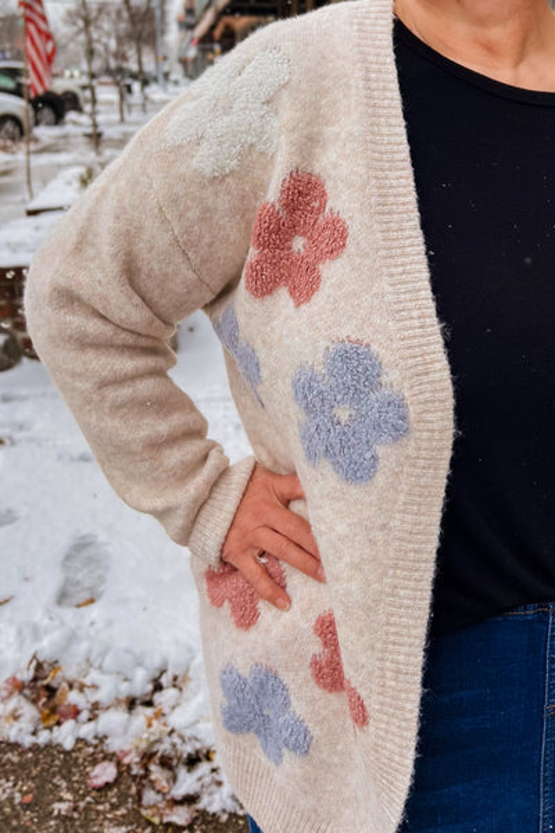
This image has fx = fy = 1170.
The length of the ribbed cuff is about 4 in.
